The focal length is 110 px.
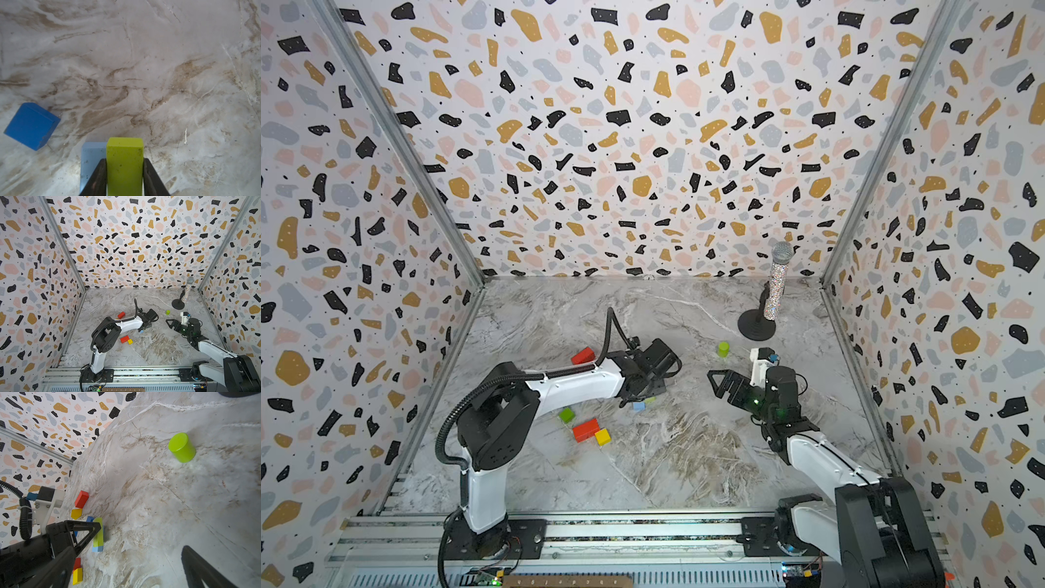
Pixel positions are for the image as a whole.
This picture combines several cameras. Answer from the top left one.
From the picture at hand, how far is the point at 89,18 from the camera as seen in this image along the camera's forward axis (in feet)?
0.387

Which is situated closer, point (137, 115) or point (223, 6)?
point (137, 115)

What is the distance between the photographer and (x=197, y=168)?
13.8cm

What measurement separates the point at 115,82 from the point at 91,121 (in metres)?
0.047

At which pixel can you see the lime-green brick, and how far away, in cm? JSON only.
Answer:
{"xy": [124, 150], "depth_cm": 8.4}

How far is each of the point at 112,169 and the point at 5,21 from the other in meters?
0.162

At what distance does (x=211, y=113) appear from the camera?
144 mm

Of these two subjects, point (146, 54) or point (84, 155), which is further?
point (146, 54)

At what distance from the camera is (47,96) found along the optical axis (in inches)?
4.26

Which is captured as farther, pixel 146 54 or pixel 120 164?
pixel 146 54

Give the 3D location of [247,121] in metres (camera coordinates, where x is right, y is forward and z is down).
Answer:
(0.158, 0.154, 0.030)

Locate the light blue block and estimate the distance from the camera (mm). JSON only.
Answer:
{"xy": [92, 152], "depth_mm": 101}

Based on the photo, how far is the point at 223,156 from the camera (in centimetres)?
14.6

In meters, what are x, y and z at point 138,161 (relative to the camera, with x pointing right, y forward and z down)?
(0.006, 0.083, 0.046)

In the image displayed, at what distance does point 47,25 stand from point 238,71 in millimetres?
232

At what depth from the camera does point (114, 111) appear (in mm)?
120

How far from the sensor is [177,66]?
0.446ft

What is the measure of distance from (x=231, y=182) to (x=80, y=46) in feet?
0.803

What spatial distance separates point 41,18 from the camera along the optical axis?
10.9 cm
